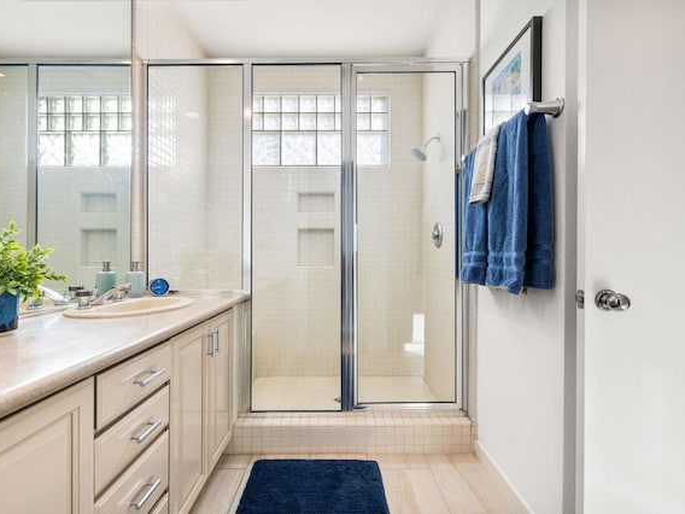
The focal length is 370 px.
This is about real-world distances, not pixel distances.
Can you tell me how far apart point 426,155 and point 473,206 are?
0.93m

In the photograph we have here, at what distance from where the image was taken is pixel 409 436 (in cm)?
208

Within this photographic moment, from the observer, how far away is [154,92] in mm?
2239

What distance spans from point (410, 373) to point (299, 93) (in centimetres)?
207

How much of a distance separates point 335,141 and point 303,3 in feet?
2.83

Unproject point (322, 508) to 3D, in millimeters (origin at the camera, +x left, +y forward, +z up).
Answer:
(88, 1589, -1086)

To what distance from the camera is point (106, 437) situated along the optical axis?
880 millimetres

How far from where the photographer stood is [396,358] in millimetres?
2543

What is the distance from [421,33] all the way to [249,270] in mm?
2087

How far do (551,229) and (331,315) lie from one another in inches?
64.4

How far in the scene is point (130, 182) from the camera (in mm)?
2071

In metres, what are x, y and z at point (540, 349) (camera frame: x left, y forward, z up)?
(-0.73, 1.38, -0.34)

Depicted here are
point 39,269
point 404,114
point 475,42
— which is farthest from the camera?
point 404,114

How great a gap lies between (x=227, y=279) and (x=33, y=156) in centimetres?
115

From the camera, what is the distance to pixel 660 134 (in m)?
1.08

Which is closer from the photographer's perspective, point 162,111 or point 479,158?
point 479,158

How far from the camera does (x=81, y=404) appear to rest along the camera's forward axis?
31.3 inches

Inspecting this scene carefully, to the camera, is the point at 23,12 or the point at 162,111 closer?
the point at 23,12

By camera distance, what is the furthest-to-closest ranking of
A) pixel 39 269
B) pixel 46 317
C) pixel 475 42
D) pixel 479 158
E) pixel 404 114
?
pixel 404 114 → pixel 475 42 → pixel 479 158 → pixel 46 317 → pixel 39 269

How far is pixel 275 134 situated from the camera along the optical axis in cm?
262

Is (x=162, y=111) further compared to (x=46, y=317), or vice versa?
(x=162, y=111)

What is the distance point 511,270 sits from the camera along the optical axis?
1.37 m

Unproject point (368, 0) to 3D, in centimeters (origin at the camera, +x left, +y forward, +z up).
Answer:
(-16, 232, 161)
